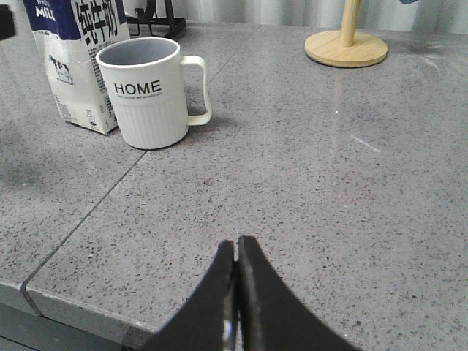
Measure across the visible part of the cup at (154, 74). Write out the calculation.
Physical size ≈ 11.4 cm
Endpoints: (142, 38), (178, 140)
Size in the image = √((178 - 142)² + (140 - 38)²) = 108 px
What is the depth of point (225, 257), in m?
0.099
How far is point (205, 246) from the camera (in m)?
0.285
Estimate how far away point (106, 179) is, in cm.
35.8
